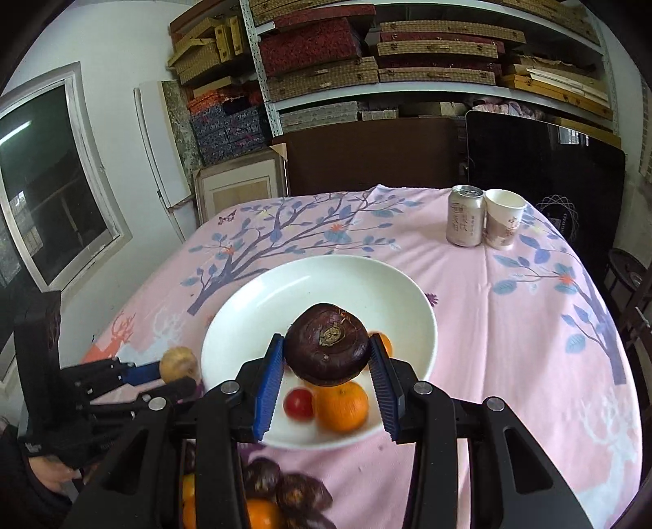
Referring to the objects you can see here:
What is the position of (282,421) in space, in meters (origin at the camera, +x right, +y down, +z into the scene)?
(-0.042, 0.134, 0.203)

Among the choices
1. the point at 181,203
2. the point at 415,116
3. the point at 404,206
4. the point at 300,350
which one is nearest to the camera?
the point at 300,350

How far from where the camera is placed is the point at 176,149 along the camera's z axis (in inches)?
46.99

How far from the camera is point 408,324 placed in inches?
10.08

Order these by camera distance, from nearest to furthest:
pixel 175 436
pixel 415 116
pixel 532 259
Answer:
pixel 175 436 < pixel 532 259 < pixel 415 116

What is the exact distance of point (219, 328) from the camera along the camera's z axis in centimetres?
28.5

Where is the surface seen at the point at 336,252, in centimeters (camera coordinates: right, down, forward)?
(1.4, -4.1, 42.0)

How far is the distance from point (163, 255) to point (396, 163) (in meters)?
1.365

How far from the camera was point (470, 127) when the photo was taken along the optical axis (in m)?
0.757

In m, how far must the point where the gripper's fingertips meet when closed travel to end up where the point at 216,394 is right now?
0.071

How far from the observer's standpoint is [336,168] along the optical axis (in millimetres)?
1128

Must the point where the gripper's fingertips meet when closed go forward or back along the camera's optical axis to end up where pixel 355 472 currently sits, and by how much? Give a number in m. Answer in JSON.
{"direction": "forward", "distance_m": 0.033}

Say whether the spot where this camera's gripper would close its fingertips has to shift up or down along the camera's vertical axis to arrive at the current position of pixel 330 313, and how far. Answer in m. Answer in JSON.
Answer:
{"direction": "up", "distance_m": 0.019}

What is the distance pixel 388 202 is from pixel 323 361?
49.2 centimetres

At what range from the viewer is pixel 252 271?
0.418m

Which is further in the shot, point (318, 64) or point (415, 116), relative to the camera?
point (415, 116)

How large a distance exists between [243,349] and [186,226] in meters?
1.442

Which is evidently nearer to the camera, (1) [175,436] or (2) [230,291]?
(1) [175,436]

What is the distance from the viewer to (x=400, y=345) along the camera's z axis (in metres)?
0.245

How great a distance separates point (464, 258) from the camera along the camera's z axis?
0.347 metres

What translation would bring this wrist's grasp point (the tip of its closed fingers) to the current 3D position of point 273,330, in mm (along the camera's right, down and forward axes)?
(-68, 29, 172)

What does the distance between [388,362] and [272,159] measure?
1261 mm

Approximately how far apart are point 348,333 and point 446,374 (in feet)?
0.537

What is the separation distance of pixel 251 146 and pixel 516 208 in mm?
1376

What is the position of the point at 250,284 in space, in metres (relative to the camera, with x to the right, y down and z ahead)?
(-0.107, 0.010, 0.334)

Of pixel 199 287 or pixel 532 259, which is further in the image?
pixel 199 287

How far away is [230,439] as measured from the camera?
0.051 metres
